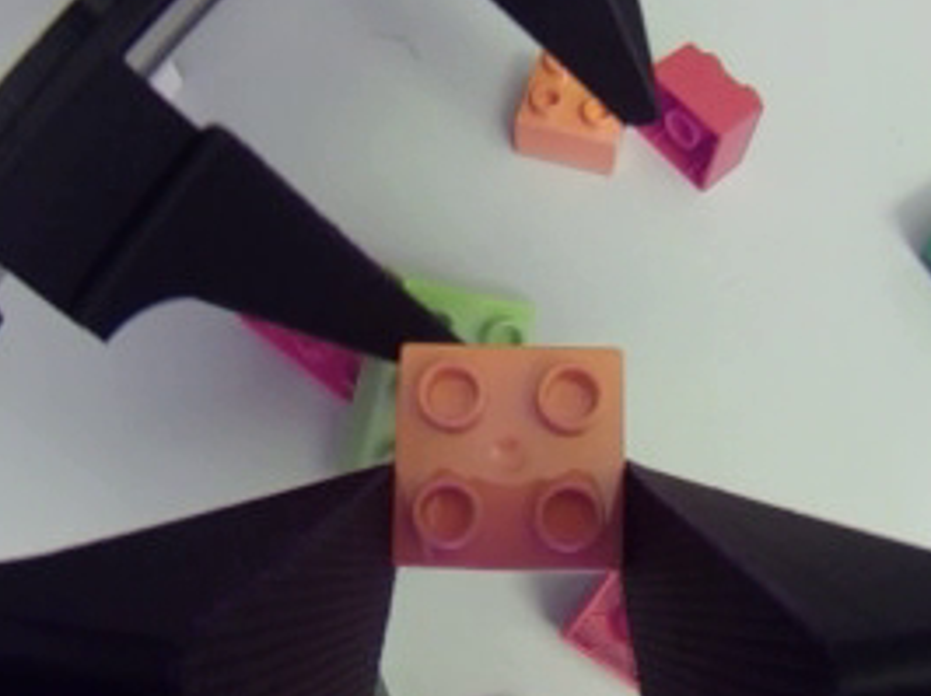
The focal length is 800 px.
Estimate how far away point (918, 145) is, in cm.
25.3
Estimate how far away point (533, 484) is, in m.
0.106
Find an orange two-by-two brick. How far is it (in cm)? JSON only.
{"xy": [512, 456], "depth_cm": 10.7}
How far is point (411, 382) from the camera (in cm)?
11.0
